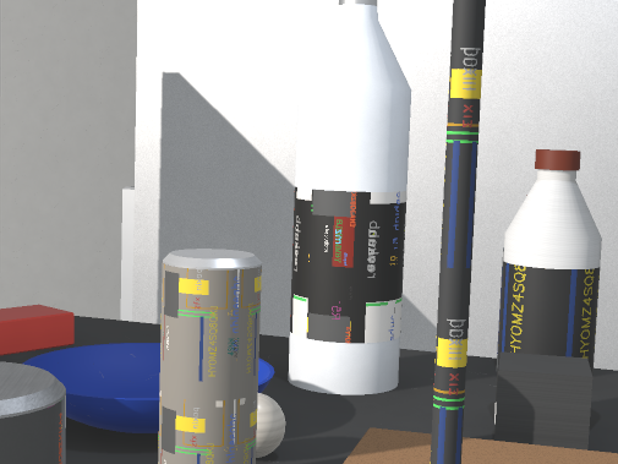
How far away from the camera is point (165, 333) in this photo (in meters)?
0.583

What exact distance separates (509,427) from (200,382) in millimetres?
222

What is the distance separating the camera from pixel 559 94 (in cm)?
120.1

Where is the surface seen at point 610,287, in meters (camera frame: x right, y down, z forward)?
(0.325, 0.059, 1.201)

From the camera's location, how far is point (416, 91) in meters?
1.250

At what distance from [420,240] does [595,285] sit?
51.8 cm

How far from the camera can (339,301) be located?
2.752 ft

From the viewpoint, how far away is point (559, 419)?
68.6 centimetres

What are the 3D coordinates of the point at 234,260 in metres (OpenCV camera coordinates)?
(-0.039, 0.015, 0.575)

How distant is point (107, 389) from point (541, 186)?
34.0cm

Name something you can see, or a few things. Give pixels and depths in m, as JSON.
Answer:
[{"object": "bottle", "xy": [551, 267], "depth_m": 0.736}, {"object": "can", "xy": [208, 377], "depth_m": 0.573}]

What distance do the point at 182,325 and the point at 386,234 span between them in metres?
0.299

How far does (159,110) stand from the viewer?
135.1 cm

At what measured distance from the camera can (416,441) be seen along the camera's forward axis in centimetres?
65.5

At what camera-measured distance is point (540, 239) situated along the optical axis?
73.7 centimetres
